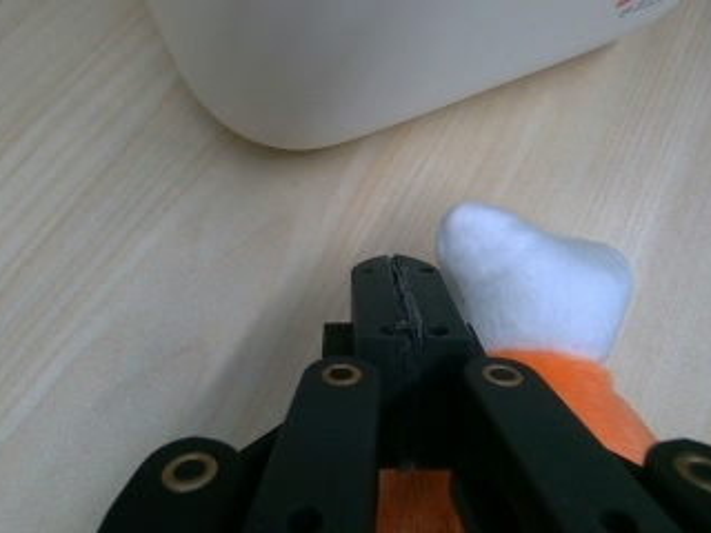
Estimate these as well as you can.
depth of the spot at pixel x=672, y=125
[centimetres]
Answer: About 16.4 centimetres
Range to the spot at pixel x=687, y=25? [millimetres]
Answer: About 178 millimetres
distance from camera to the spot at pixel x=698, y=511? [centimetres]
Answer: About 5.1 centimetres
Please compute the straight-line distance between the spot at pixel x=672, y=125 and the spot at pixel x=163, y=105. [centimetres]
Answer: About 16.7 centimetres
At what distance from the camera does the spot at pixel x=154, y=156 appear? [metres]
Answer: About 0.143 metres
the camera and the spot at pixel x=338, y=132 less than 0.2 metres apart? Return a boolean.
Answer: True
